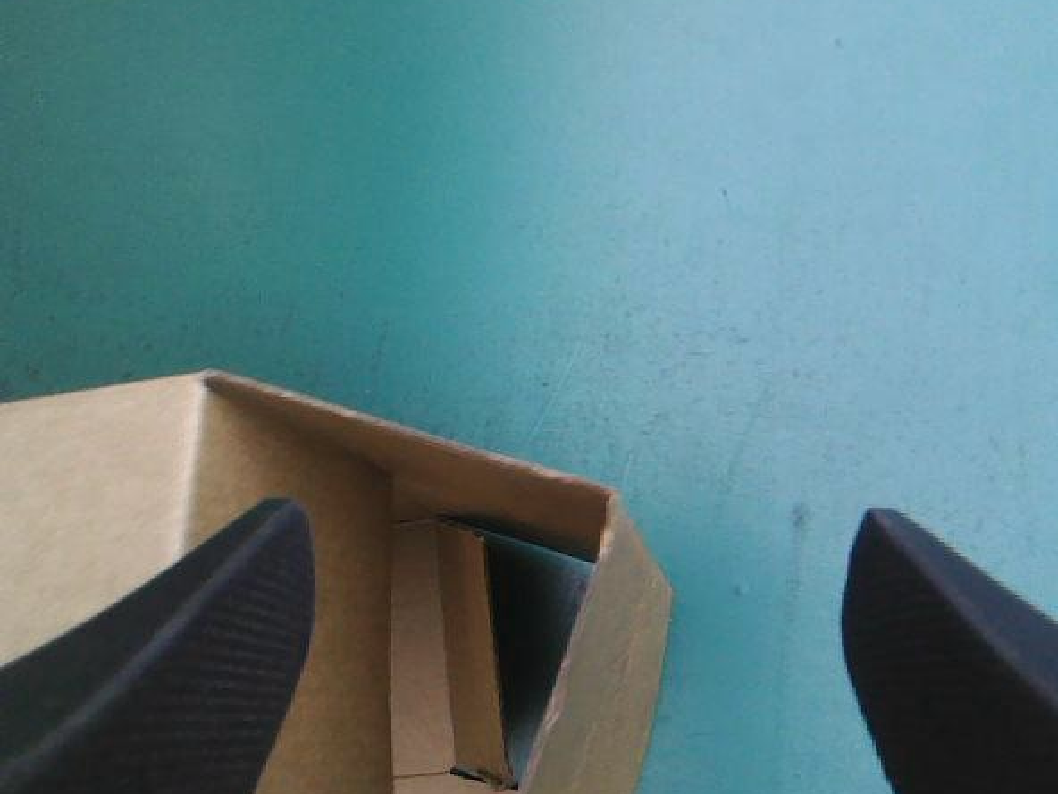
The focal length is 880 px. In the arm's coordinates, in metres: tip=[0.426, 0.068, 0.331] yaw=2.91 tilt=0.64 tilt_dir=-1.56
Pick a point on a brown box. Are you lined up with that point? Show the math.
Brown box: at (120, 474)
Going straight down, the gripper lands at: (675, 570)
Offset right in the image ≈ -0.120 m
Offset up in the image ≈ 0.020 m
Image right, in the arm's axes = (cos(yaw), sin(yaw)) = (cos(2.91), sin(2.91)) = (-0.973, 0.230)
Image up, in the arm's axes = (-sin(yaw), cos(yaw)) = (-0.230, -0.973)
Move = offset right × image right + offset up × image up = -0.120 × (-0.973, 0.230) + 0.020 × (-0.230, -0.973) = (0.112, -0.047) m
Goal = tip + move = (0.426, 0.068) + (0.112, -0.047) = (0.538, 0.021) m
Length of the move = √(0.112² + (-0.047)²) = 0.121 m
Lined up (within 0.02 m)? 0.121 ≥ 0.02, so no
